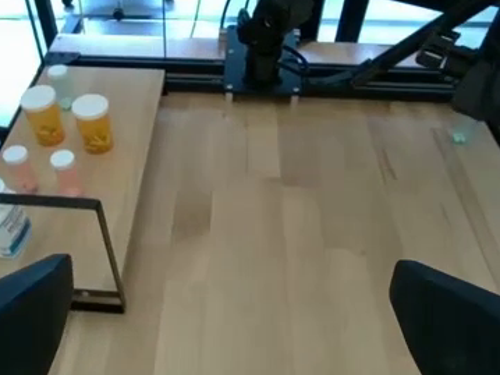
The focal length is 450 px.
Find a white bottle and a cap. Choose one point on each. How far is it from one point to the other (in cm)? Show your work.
White bottle: pixel (0, 222), depth ~ 44.6 cm
Cap: pixel (91, 105), depth ~ 55.2 cm
Difference across the image ~ 15.3 cm
Depth difference = 55.2 - 44.6 = 10.6 cm
Distance = sqrt(difference across the image**2 + depth difference**2) = sqrt(15.3**2 + 10.6**2) = 18.6 cm
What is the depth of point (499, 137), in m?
0.678
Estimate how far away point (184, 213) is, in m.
0.582
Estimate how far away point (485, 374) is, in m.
0.076
